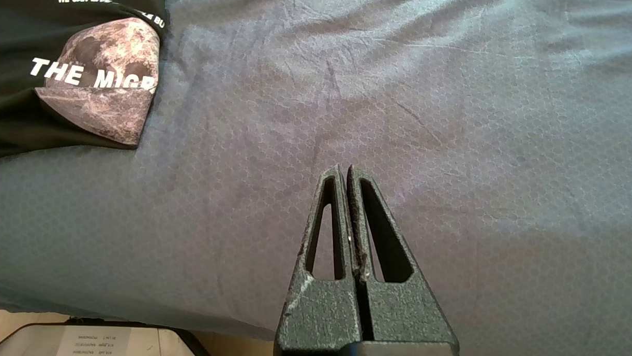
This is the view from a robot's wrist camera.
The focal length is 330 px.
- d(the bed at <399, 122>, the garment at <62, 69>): 0.29 m
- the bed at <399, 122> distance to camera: 0.28 m
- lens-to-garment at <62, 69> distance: 0.28 m
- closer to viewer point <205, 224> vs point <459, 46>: point <205, 224>
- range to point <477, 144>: 0.27 m
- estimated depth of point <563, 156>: 0.27 m
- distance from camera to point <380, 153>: 0.27 m
